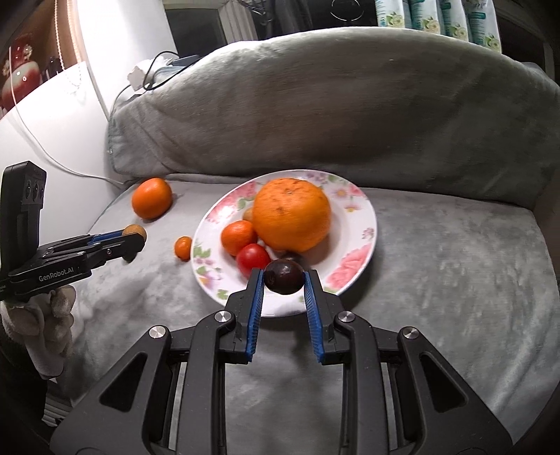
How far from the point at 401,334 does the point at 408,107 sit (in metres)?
0.208

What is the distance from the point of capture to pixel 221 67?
205 millimetres

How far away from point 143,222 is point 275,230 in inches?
10.90

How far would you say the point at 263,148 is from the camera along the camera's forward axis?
0.869ft

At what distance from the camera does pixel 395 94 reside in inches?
6.52

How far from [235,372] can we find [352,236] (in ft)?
0.496

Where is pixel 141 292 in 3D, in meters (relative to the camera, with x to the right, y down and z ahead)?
(-0.170, 0.086, 0.211)

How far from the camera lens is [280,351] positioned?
0.141 metres

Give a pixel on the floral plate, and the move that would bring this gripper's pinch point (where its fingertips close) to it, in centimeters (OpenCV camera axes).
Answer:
(354, 217), offset (6.7, -4.0, 6.7)

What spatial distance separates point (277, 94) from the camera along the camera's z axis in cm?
20.6

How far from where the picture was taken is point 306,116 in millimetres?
215

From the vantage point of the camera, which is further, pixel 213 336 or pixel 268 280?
pixel 268 280

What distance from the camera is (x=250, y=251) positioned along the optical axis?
0.180 meters

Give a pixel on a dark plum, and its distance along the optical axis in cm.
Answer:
(284,277), 11.3 cm

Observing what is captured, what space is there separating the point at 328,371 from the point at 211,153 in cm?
31.2

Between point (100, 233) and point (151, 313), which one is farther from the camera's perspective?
point (100, 233)

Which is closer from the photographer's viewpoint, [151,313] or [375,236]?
[375,236]

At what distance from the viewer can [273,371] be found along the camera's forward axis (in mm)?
130

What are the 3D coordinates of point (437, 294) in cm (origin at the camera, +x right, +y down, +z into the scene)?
(13.1, 6.2, 13.8)
